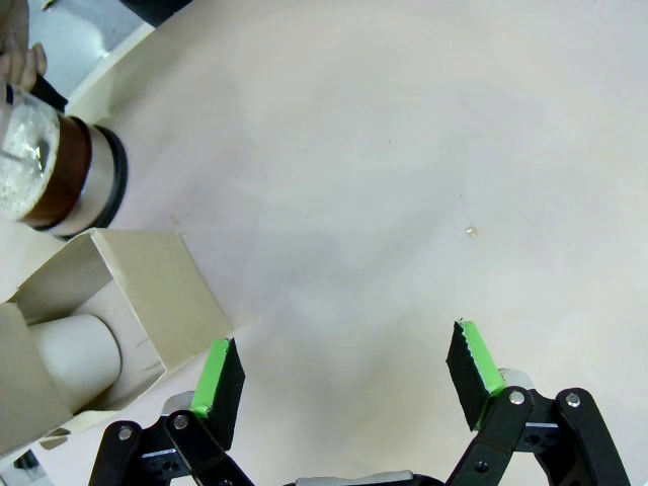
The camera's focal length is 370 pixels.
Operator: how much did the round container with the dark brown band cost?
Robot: The photo gives no price for it, so I can't tell.
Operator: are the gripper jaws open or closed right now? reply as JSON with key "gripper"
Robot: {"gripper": "open"}
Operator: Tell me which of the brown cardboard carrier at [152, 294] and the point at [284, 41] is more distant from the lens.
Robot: The point at [284, 41].
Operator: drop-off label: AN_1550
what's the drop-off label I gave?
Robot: AN_1550
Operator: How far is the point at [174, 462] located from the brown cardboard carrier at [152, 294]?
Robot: 11.7cm.
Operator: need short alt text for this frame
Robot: A two-jaw gripper with green tips over a pale surface, with a cardboard carton and a round container at the left.
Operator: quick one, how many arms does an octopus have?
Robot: Eight arms
